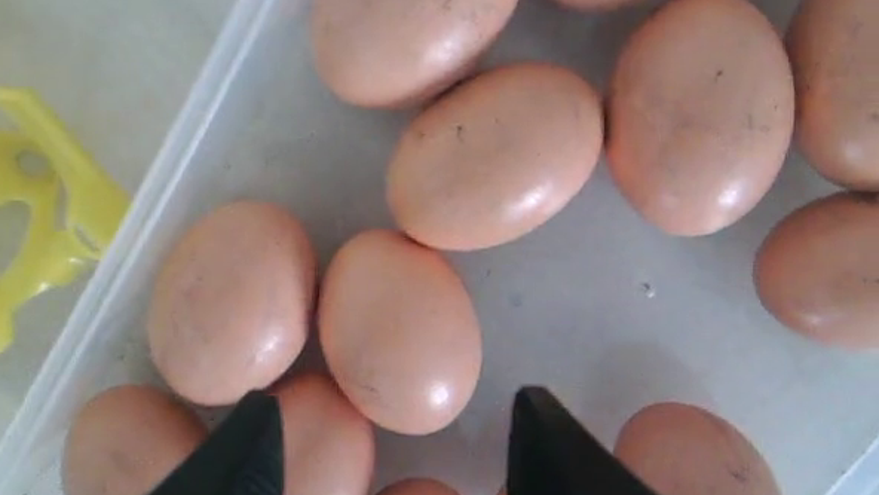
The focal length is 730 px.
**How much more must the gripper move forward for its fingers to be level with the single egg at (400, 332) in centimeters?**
5.5 centimetres

